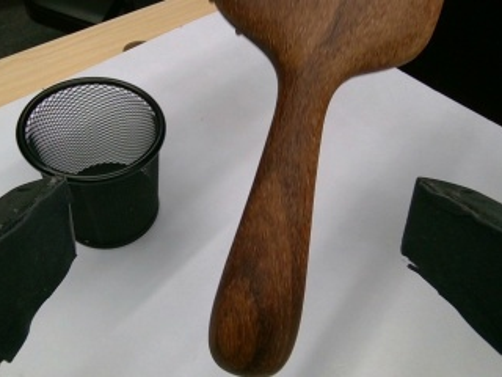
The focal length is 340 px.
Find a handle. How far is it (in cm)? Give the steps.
Pixel: (256, 310)
Opposite edges: (241, 219), (310, 236)
Apparent span = √((310 - 241)² + (236 - 219)²) = 71 px
Real span ≈ 2.2 cm
Depth = focal length × real span / apparent span = 340 × 2.2 / 71 = 10.5 cm
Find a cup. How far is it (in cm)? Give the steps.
Pixel: (90, 131)
Opposite edges: (61, 83), (150, 225)
Apparent span = √((150 - 61)² + (225 - 83)²) = 168 px
Real span ≈ 12.3 cm
Depth = focal length × real span / apparent span = 340 × 12.3 / 168 = 24.9 cm
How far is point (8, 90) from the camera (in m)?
0.381
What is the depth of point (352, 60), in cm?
10.7
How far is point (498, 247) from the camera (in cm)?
6.6
